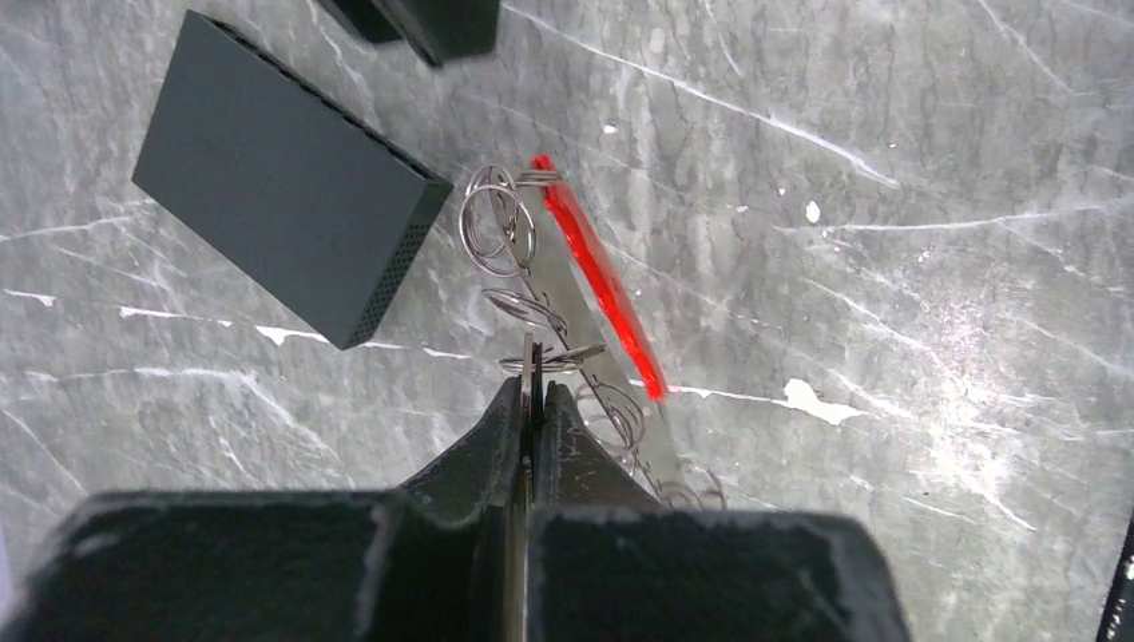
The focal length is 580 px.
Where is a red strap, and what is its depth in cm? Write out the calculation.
Position in the image: (560, 203)
Edge pixels: (551, 185), (665, 394)
Span in the image = sqrt((665 - 551)^2 + (394 - 185)^2) = 238 px
Physical span ≈ 11.1 cm
Distance = focal length * physical span / span in the image = 580 * 11.1 / 238 = 27.1 cm
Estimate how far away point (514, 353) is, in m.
0.295
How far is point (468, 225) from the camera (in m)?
0.284
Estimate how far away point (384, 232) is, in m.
0.276
